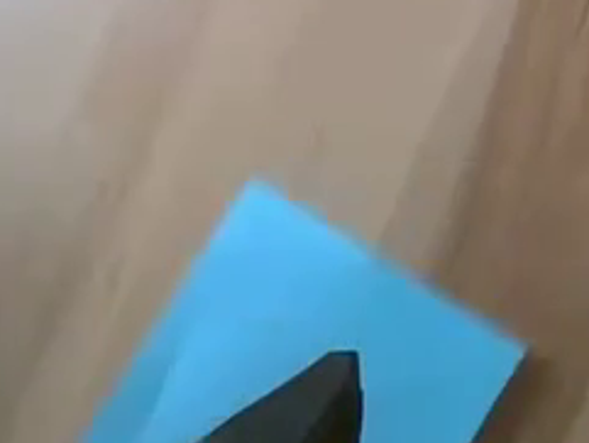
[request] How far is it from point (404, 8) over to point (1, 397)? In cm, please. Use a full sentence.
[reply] Point (1, 397) lies at a distance from point (404, 8) of about 14 cm.
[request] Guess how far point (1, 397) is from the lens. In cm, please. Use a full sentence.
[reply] The z-distance from the camera to point (1, 397) is 22 cm.
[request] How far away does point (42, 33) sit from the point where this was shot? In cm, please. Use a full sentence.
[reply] Measured from the camera, point (42, 33) is 23 cm away.
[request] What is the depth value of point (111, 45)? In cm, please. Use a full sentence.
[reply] From the lens, point (111, 45) is about 23 cm away.
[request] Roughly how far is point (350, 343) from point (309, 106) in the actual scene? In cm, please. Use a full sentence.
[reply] Between point (350, 343) and point (309, 106), the distance is 6 cm.
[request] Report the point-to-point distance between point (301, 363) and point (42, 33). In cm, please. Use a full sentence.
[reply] The vector from point (301, 363) to point (42, 33) has a length of 12 cm.
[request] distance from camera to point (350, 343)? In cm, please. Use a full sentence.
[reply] The distance between the lens and point (350, 343) is 19 cm.
